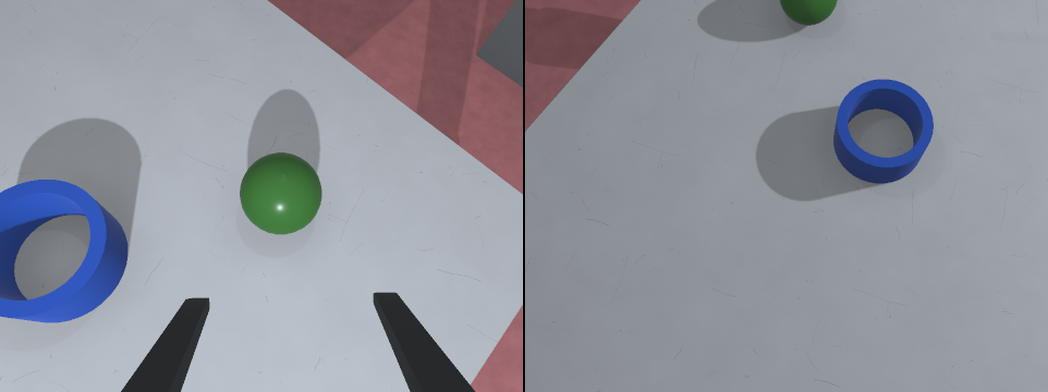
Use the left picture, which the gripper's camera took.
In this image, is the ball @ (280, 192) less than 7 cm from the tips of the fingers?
No
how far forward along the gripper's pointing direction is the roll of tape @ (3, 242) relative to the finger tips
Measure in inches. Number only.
6.4
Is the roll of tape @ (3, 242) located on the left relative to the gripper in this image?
Yes
